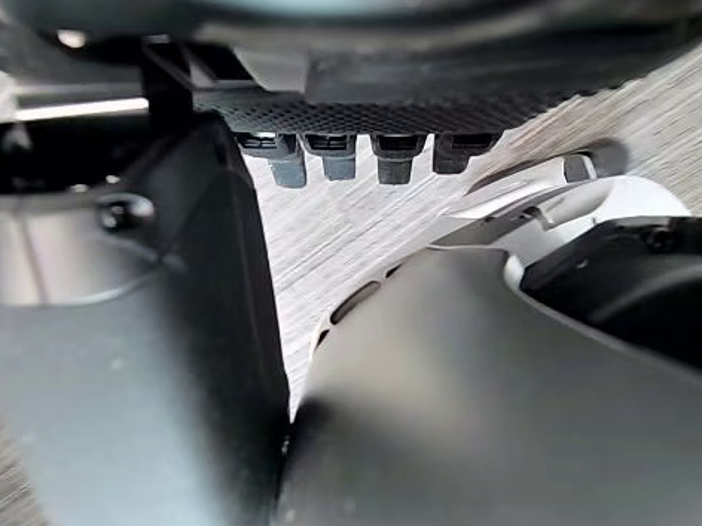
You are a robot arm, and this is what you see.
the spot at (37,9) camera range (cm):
4.7
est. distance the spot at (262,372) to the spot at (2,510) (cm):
134.6
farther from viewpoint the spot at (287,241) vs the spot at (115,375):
spot at (287,241)
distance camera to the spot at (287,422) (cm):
7.4
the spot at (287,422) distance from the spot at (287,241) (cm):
66.0
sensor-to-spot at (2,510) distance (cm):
103.0
